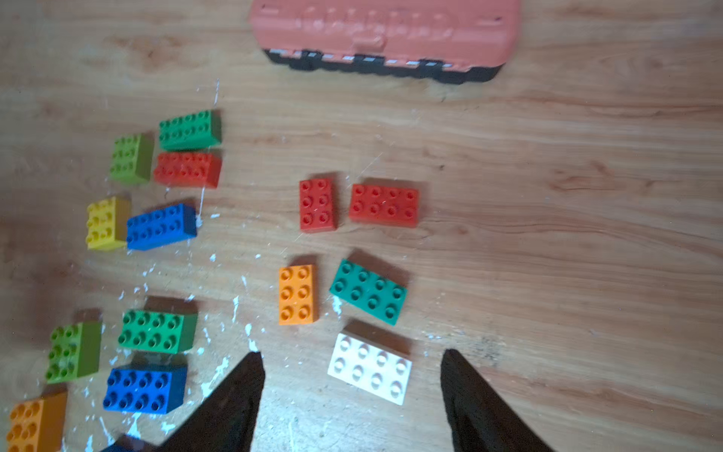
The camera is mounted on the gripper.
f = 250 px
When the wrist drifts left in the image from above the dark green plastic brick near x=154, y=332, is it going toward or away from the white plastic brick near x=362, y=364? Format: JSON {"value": "away from"}
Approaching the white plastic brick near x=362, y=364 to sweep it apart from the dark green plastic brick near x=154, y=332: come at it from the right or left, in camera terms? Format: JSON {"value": "left"}
